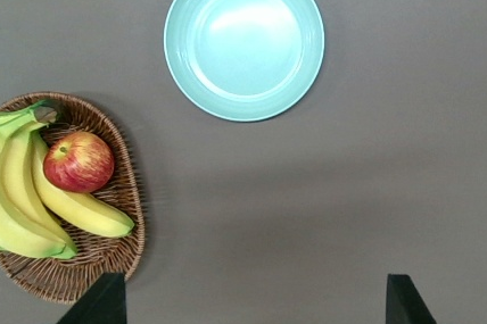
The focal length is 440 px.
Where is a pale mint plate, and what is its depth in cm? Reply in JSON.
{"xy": [242, 32], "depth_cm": 56.0}
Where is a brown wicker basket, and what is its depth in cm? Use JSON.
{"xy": [56, 281], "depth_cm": 59.2}
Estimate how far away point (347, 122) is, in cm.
57.6
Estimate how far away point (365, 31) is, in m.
0.563
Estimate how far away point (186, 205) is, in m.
0.592
